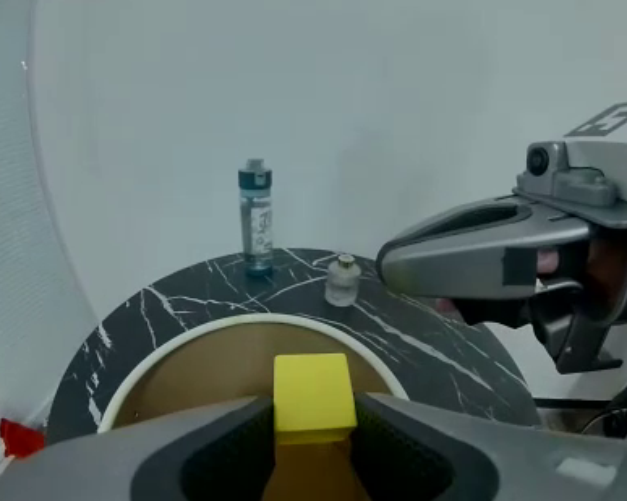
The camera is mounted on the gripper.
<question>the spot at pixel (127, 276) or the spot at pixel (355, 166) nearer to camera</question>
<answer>spot at pixel (355, 166)</answer>
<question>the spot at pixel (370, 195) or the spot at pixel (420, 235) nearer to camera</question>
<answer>spot at pixel (420, 235)</answer>
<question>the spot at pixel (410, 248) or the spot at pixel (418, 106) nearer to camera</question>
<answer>spot at pixel (410, 248)</answer>
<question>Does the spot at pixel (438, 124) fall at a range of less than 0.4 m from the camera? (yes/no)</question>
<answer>No.</answer>
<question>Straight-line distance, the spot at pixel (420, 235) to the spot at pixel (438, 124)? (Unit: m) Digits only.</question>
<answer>0.643</answer>
